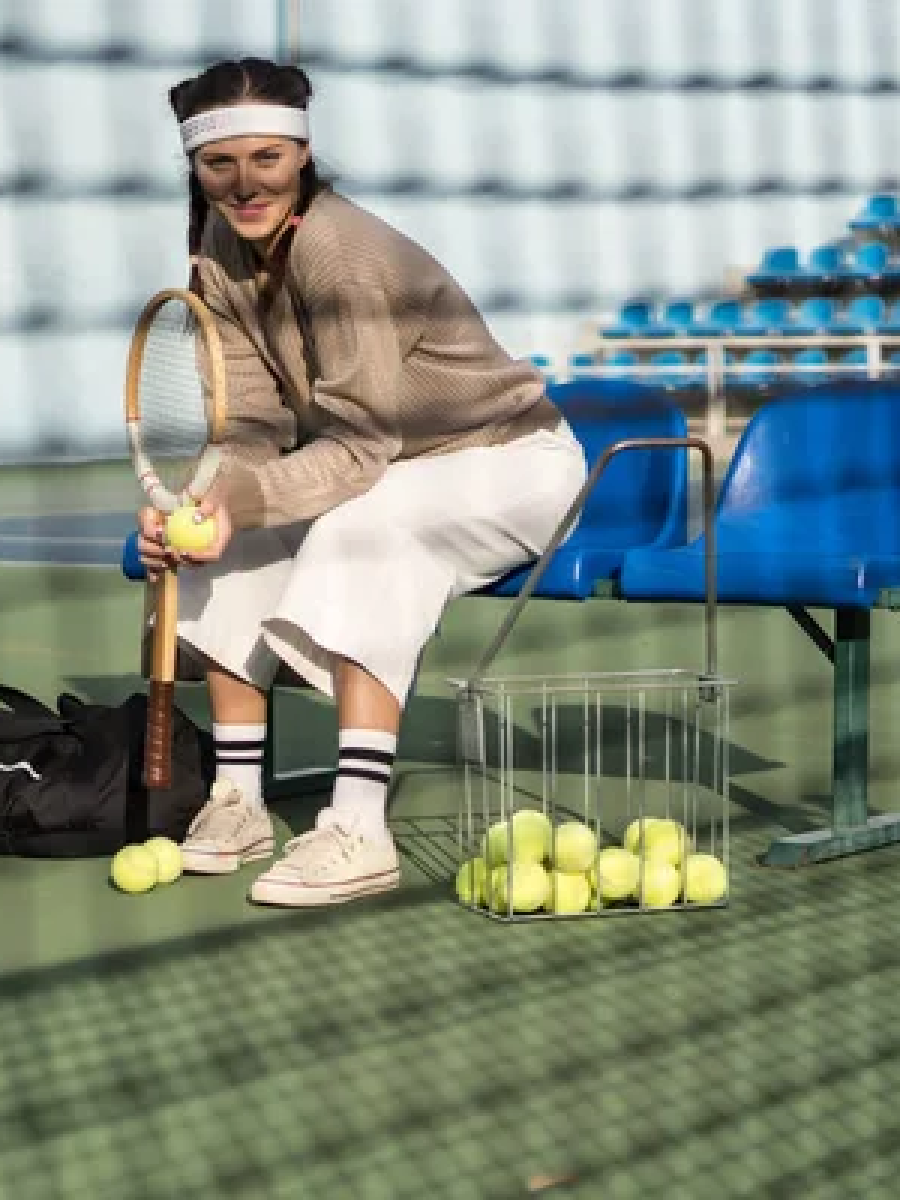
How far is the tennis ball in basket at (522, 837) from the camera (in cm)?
354.5
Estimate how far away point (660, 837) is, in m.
3.584
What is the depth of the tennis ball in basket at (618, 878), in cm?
355.5
